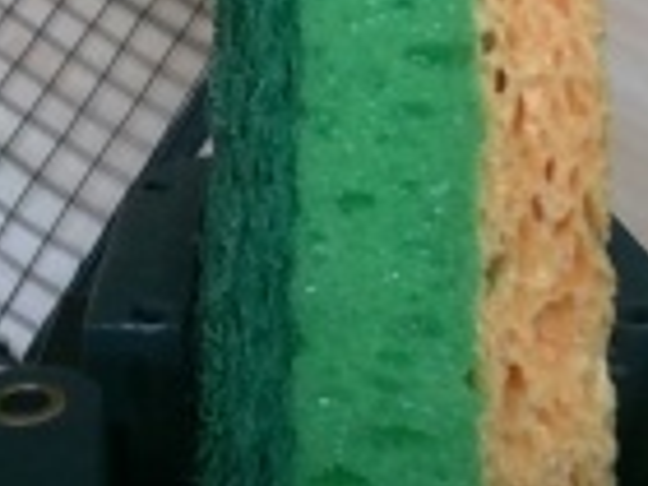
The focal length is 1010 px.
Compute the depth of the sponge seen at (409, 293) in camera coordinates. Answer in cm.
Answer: Maybe 6.4 centimeters.
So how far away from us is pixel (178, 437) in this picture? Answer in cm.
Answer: About 7.8 centimeters.
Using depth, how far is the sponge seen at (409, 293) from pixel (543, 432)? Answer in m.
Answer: Looks like 0.012 meters.
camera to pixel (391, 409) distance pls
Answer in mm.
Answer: Around 63 millimeters.
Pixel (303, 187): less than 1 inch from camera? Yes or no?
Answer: no
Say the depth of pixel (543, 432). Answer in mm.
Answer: Around 65 millimeters.
